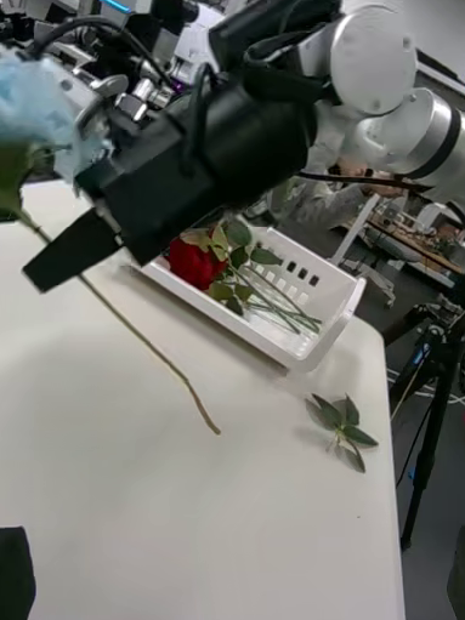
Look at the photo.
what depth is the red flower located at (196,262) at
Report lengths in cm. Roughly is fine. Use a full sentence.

The distance from the camera to the red flower located at (196,262) comes out to 73 centimeters.

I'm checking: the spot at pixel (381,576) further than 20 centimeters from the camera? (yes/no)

yes

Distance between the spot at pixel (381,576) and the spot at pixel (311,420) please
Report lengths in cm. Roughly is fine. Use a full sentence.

The distance from the spot at pixel (381,576) to the spot at pixel (311,420) is 21 centimeters.

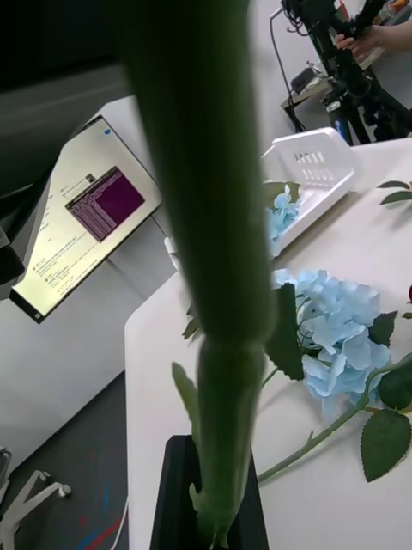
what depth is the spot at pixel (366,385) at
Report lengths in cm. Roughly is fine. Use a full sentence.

The distance from the camera to the spot at pixel (366,385) comes out to 30 centimeters.

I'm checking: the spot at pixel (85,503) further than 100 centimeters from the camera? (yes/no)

yes

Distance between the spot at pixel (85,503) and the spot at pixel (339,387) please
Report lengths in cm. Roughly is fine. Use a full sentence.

The distance from the spot at pixel (85,503) to the spot at pixel (339,387) is 194 centimeters.

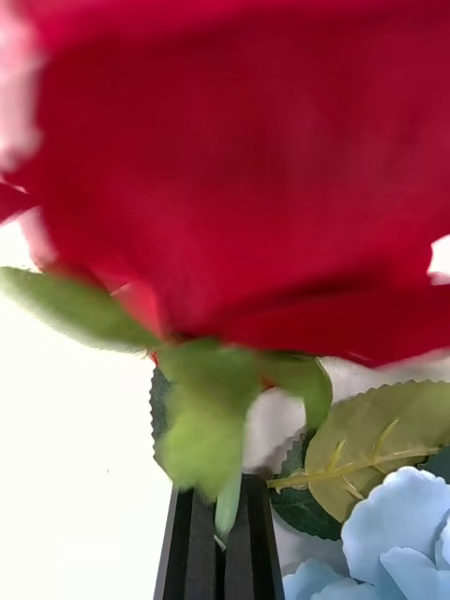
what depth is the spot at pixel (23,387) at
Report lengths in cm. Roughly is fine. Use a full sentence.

The distance from the camera to the spot at pixel (23,387) comes out to 11 centimeters.

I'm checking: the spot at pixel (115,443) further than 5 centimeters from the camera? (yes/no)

yes

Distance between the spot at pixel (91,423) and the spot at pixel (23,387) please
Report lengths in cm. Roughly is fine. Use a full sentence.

The distance from the spot at pixel (91,423) to the spot at pixel (23,387) is 2 centimeters.

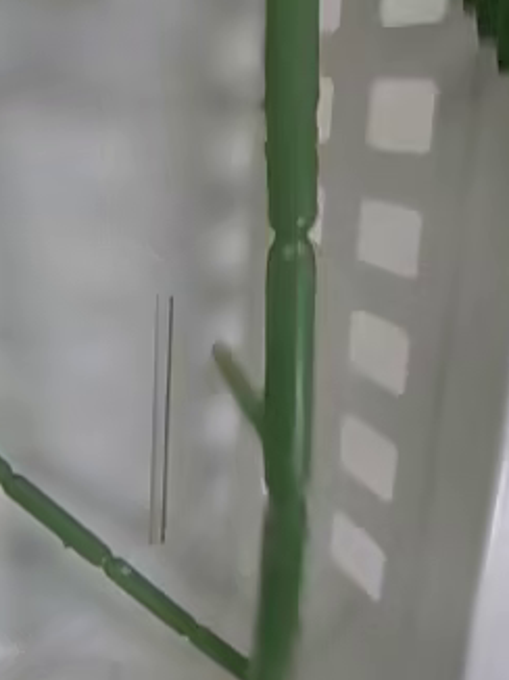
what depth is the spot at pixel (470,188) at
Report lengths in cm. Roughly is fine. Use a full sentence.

The distance from the camera to the spot at pixel (470,188) comes out to 16 centimeters.

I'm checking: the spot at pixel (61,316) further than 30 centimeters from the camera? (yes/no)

no

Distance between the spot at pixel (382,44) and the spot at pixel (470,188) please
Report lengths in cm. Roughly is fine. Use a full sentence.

The distance from the spot at pixel (382,44) to the spot at pixel (470,188) is 4 centimeters.

